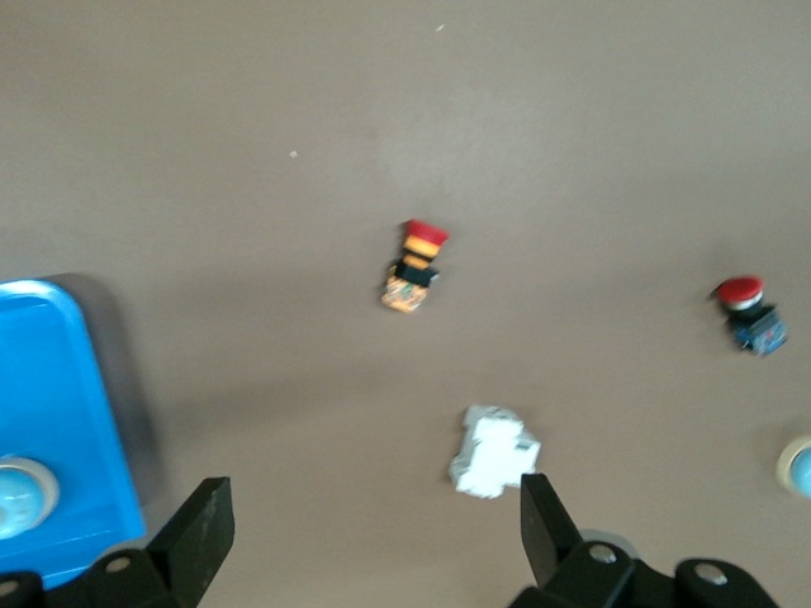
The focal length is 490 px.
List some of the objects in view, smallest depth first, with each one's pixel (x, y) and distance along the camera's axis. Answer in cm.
1. blue plastic tray: [55, 412]; 42.3 cm
2. small toy figure: [409, 279]; 42.5 cm
3. small toy figure: [497, 449]; 45.9 cm
4. small toy figure: [757, 327]; 48.7 cm

